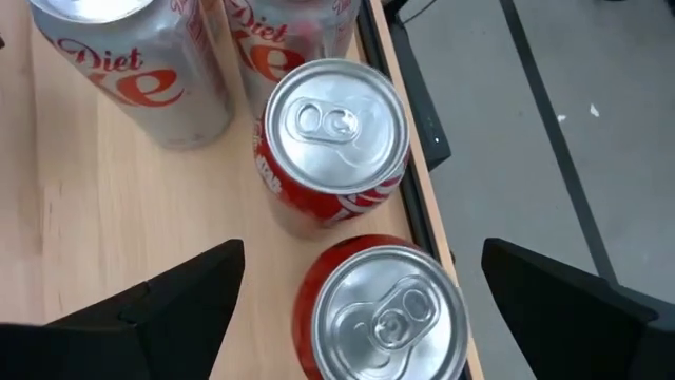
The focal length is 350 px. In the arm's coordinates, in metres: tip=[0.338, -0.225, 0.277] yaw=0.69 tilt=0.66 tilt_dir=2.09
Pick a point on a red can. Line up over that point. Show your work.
Red can: pixel (385, 306)
Spot straight below the gripper: (362, 254)
Gap right in the image ~ 0.008 m
Gap up in the image ~ -0.017 m
Image right, in the arm's axes = (cos(yaw), sin(yaw)) = (cos(0.69), sin(0.69)) = (0.771, 0.637)
Image up, in the arm's axes = (-sin(yaw), cos(yaw)) = (-0.637, 0.771)
Move = gap right * image right + gap up * image up = 0.008 * (0.771, 0.637) + (-0.017) * (-0.637, 0.771) = (0.017, -0.008) m
New position = tip + move = (0.338, -0.225) + (0.017, -0.008) = (0.355, -0.233) m
Length of the move = sqrt(0.017**2 + (-0.008)**2) = 0.019 m
Already lined up (within 0.02 m)? 0.019 < 0.02, so yes
